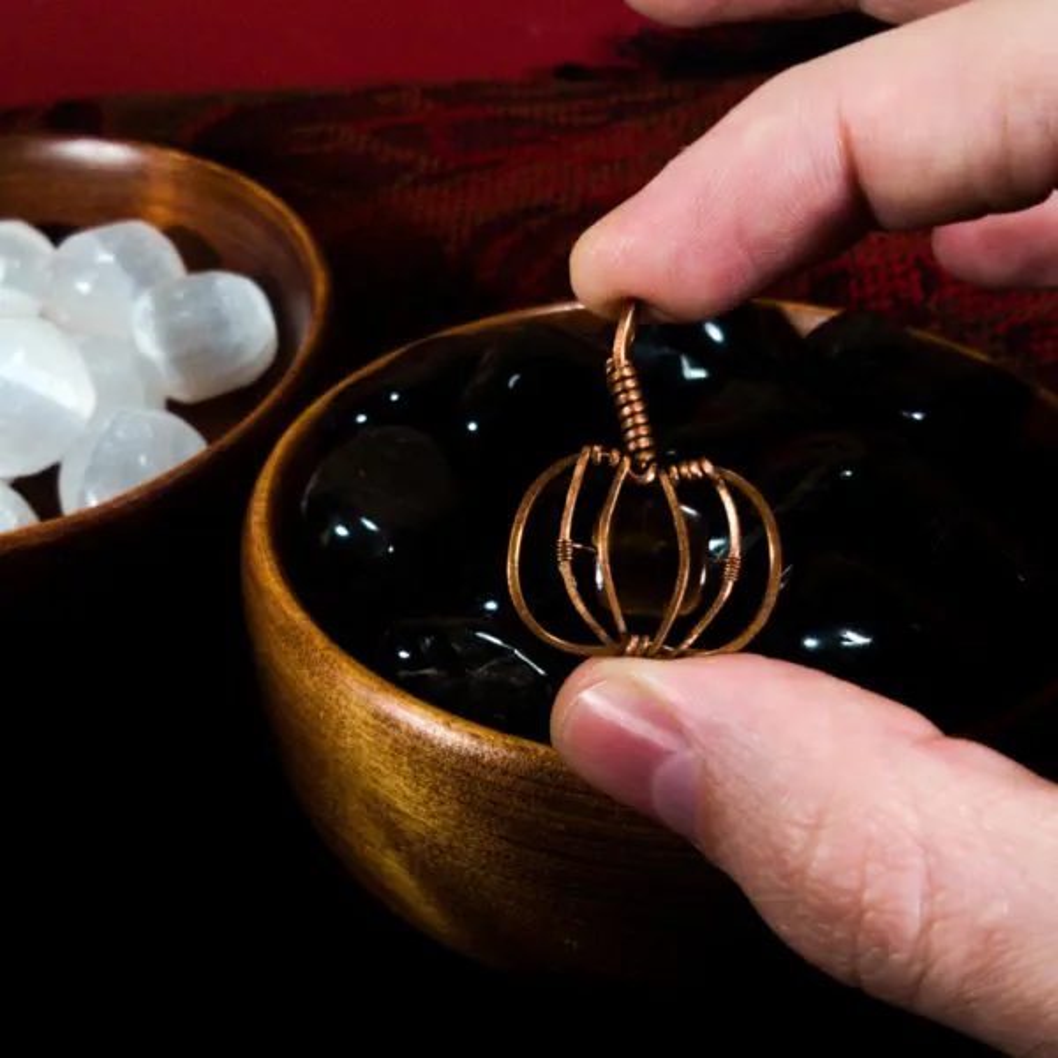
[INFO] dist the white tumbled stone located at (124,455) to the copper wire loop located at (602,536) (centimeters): 10
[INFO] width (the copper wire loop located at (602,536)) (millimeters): 27
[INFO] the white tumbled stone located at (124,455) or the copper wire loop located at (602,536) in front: copper wire loop
